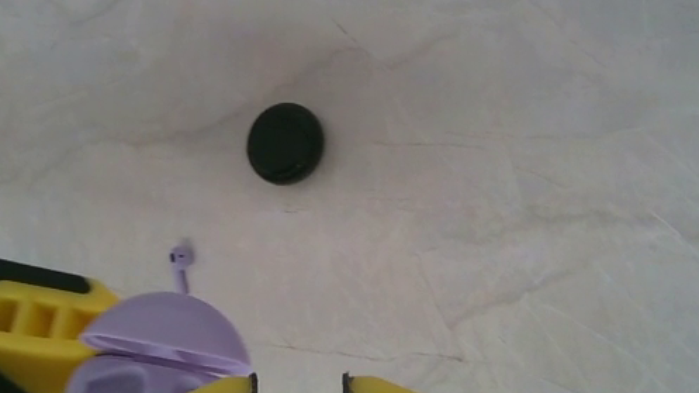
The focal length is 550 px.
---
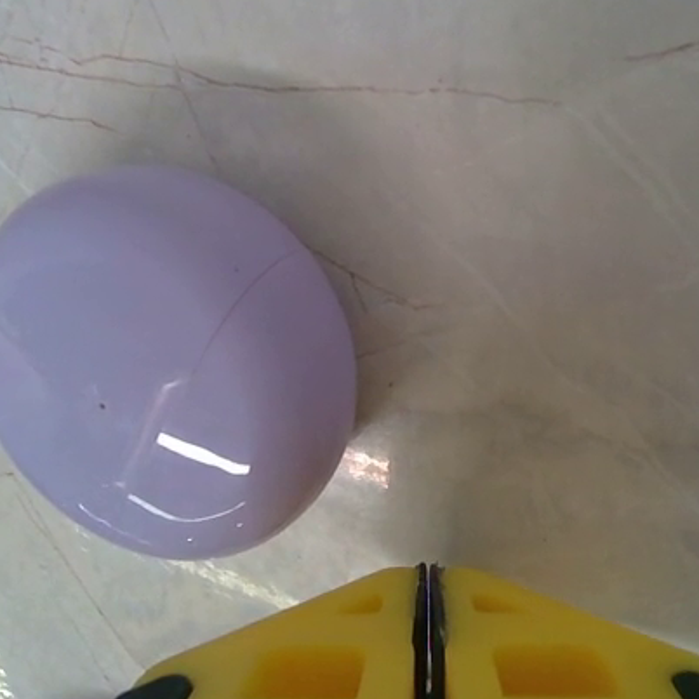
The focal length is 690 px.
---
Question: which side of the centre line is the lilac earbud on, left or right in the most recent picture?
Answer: left

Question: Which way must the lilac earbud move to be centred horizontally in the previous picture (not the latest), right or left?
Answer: right

